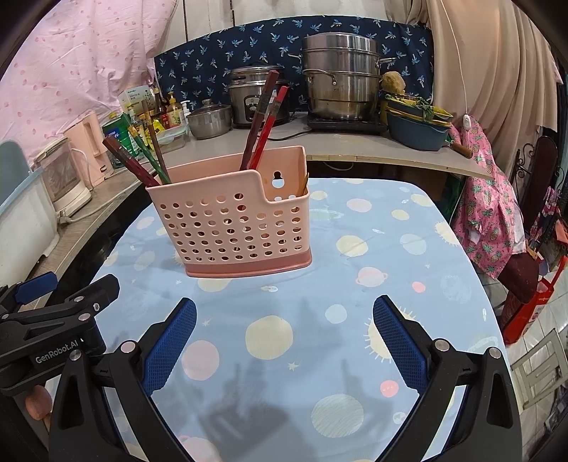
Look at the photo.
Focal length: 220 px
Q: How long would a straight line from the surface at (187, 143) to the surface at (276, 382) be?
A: It's about 86.5 centimeters.
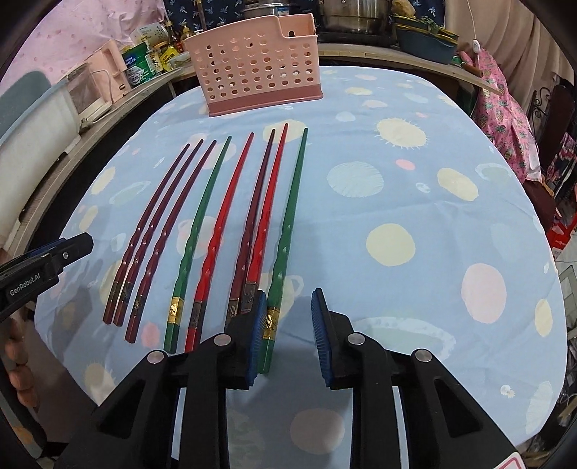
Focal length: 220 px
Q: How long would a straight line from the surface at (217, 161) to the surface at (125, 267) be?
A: It's about 14.5 centimeters.
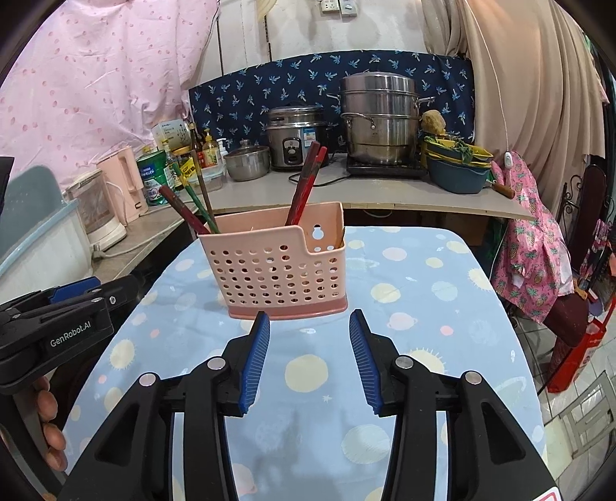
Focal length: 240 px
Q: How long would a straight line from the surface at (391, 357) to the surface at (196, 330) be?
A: It's about 34.0 centimeters.
